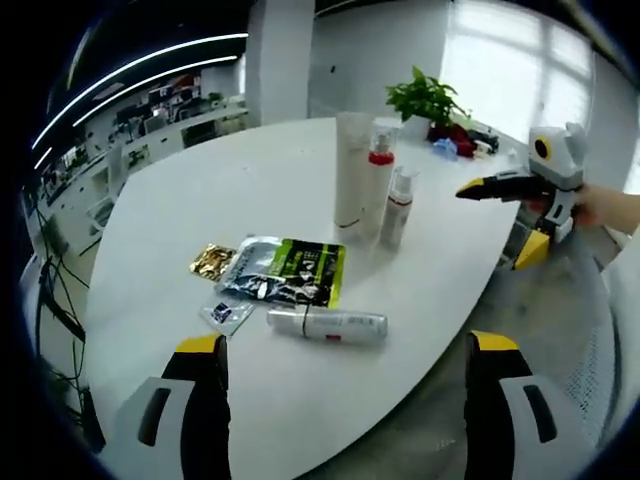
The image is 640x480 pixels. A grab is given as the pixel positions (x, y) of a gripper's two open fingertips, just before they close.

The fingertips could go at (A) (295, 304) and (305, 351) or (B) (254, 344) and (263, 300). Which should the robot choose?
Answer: A

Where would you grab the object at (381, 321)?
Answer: [[326, 352], [328, 305]]

